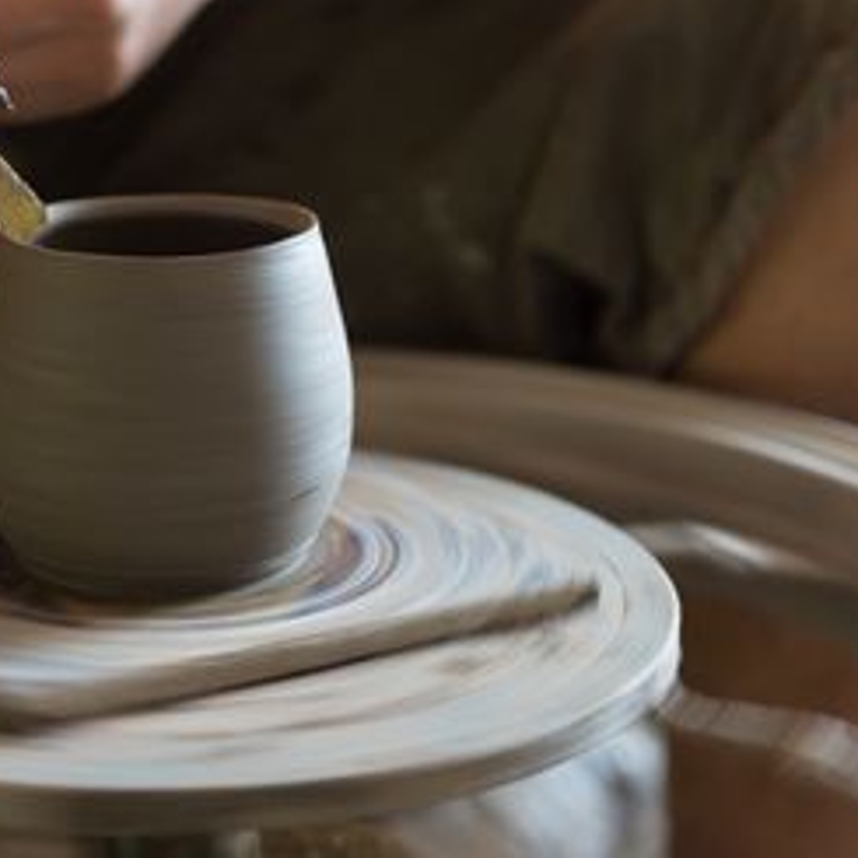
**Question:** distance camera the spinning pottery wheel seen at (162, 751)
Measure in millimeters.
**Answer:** 794 mm

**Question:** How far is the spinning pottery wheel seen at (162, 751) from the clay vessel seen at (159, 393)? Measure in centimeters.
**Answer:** 9.1 cm

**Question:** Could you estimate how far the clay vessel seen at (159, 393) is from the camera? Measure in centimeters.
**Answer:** 83.5 cm

